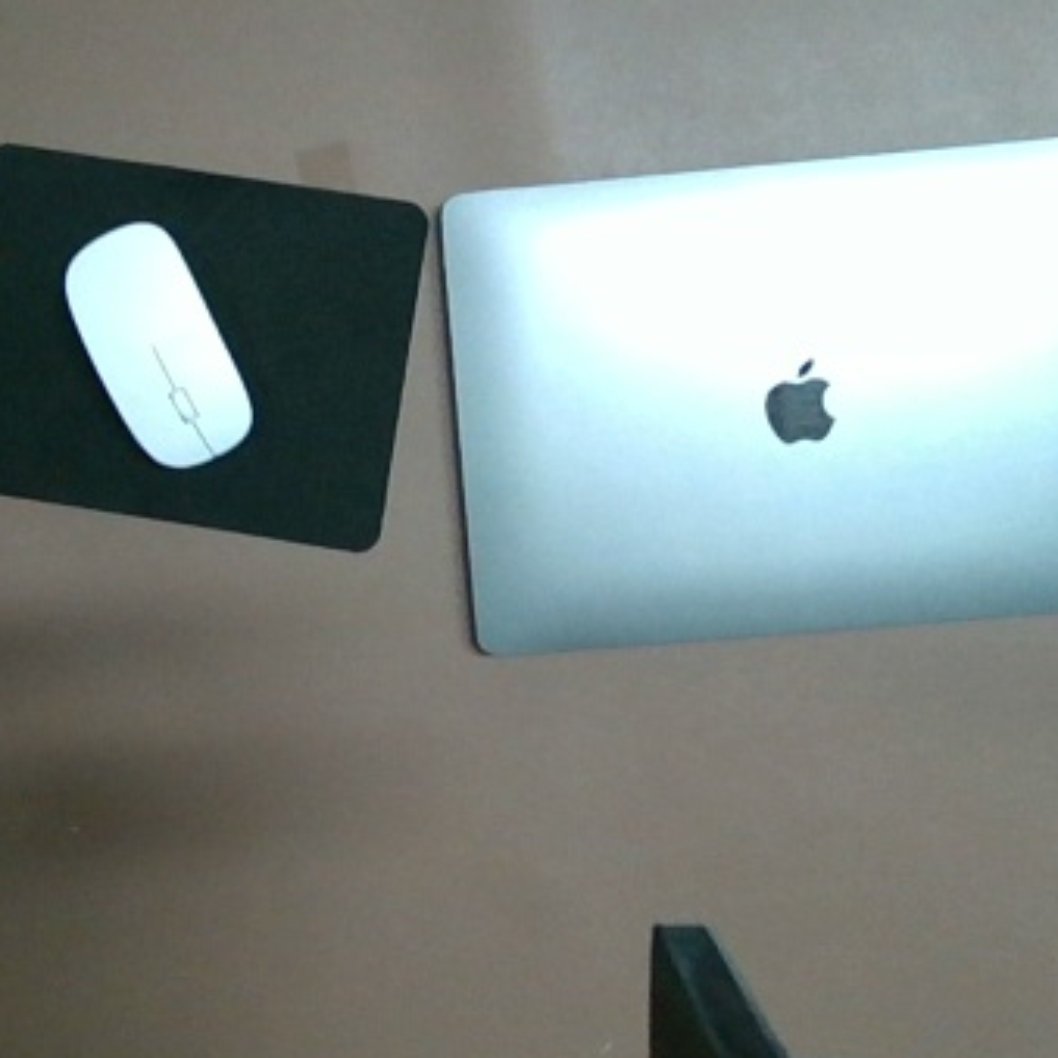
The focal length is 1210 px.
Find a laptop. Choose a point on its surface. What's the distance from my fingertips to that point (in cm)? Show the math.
Where the fingertips would meet: at (302, 957), depth: about 16.4 cm
Laptop: at (822, 394), depth: about 54.0 cm
Forward = object depth - fingertip depth = 54.0 - 16.4 = 37.6 cm
Right of the fingertips: about 20.9 cm
Down from the fingertips: about -11.0 cm
Total distance = sqrt(forward^2 + right^2 + down^2) = sqrt(37.6^2 + 20.9^2 + (-11.0)^2) = 44.4 cm
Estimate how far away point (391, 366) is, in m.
0.553
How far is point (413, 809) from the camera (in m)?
0.575
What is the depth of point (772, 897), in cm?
57.0
